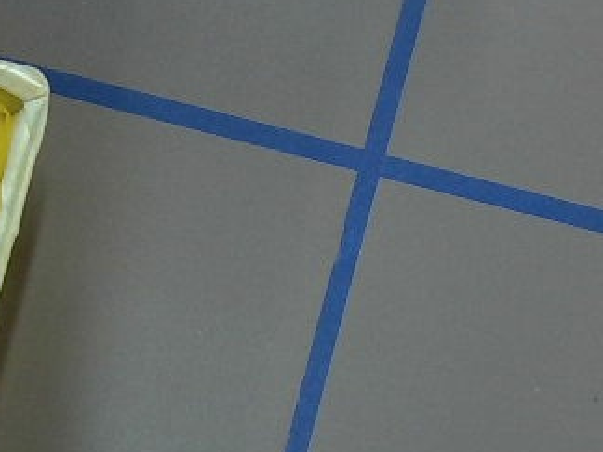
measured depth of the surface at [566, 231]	15.7 inches
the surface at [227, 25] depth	14.6 inches
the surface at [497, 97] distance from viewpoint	15.4 inches
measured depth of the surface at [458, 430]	15.7 inches
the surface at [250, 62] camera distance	14.7 inches
